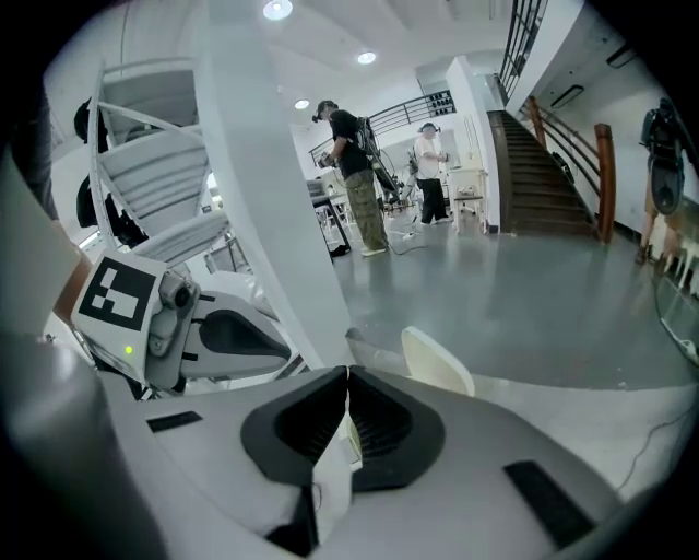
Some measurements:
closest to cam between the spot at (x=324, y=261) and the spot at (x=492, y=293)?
The spot at (x=324, y=261)

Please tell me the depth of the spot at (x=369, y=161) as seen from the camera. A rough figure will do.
Around 1.4 metres

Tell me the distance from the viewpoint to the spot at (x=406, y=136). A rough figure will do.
Around 4.2 metres

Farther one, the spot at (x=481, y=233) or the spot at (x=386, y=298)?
The spot at (x=481, y=233)

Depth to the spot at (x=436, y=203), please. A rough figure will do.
Around 2.4 metres

